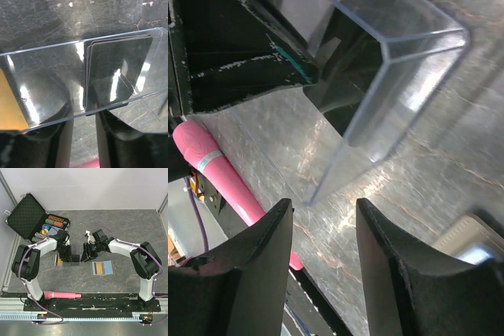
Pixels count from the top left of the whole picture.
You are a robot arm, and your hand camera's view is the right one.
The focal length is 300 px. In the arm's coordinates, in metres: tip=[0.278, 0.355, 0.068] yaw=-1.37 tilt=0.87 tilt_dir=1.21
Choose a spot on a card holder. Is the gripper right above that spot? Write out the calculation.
Card holder: pixel (479, 242)
Going straight down, the gripper lands at: (393, 166)
Gap right in the picture ≈ 0.059 m
Gap up in the picture ≈ -0.021 m
Picture right, in the arm's axes = (cos(yaw), sin(yaw)) = (cos(-1.37), sin(-1.37)) = (0.199, -0.980)
Picture up, in the arm's axes = (-sin(yaw), cos(yaw)) = (0.980, 0.199)
Move = gap right * picture right + gap up * picture up = 0.059 * (0.199, -0.980) + (-0.021) * (0.980, 0.199) = (-0.009, -0.062) m
Target = tip + move = (0.278, 0.355) + (-0.009, -0.062) = (0.269, 0.293) m
Length of the move = sqrt((-0.009)^2 + (-0.062)^2) = 0.063 m
Lined up (within 0.02 m)? 0.063 >= 0.02, so no
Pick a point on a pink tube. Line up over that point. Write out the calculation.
Pink tube: pixel (217, 178)
Going straight down, the gripper lands at: (393, 166)
Gap right in the picture ≈ -0.232 m
Gap up in the picture ≈ -0.091 m
Picture right, in the arm's axes = (cos(yaw), sin(yaw)) = (cos(-1.37), sin(-1.37)) = (0.199, -0.980)
Picture up, in the arm's axes = (-sin(yaw), cos(yaw)) = (0.980, 0.199)
Move = gap right * picture right + gap up * picture up = -0.232 * (0.199, -0.980) + (-0.091) * (0.980, 0.199) = (-0.135, 0.209) m
Target = tip + move = (0.278, 0.355) + (-0.135, 0.209) = (0.143, 0.564) m
Length of the move = sqrt((-0.135)^2 + 0.209^2) = 0.249 m
Lined up before the move (within 0.02 m)? 0.249 >= 0.02, so no
